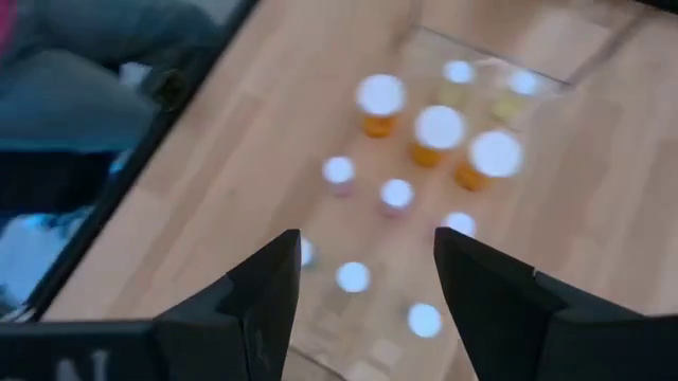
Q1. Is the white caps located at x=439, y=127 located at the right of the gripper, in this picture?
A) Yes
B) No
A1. A

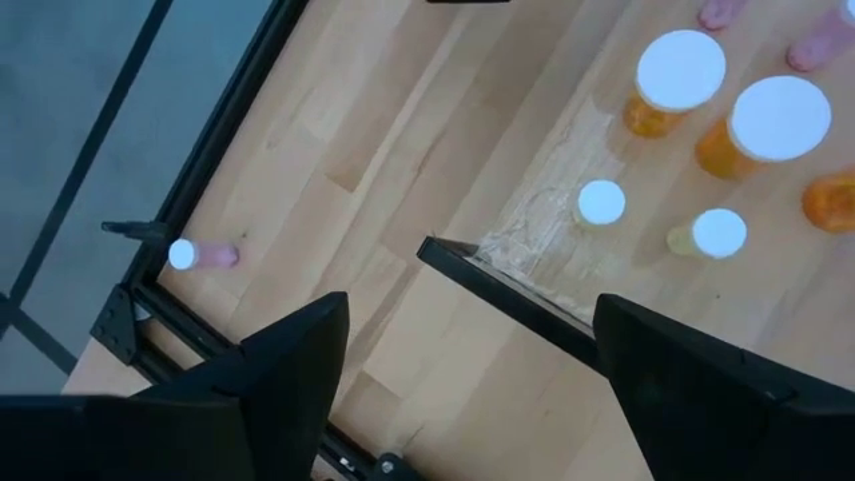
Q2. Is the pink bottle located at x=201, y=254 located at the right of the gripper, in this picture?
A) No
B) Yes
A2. A

